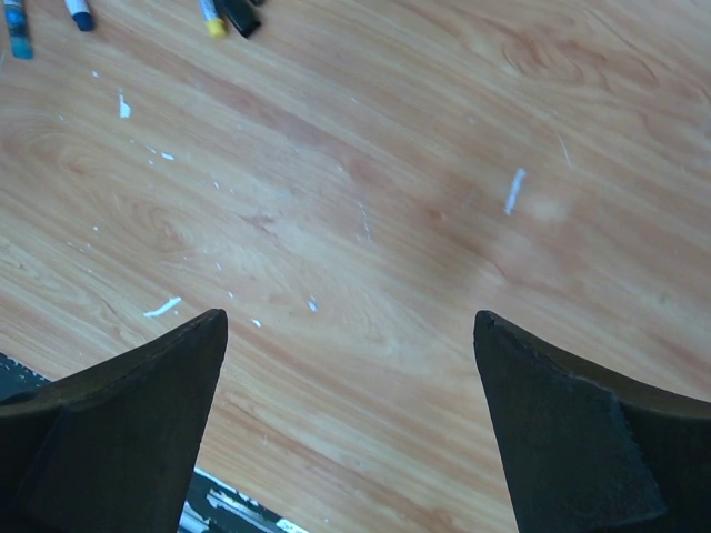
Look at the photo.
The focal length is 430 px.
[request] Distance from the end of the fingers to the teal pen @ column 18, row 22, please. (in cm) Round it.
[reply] 30 cm
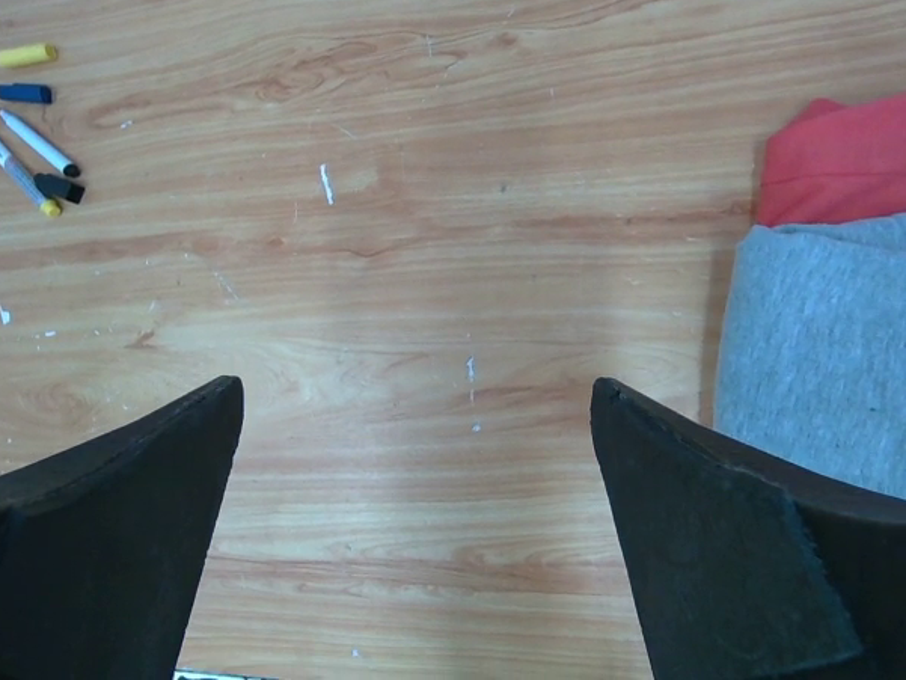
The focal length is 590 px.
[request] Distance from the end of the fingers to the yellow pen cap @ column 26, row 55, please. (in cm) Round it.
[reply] 43 cm
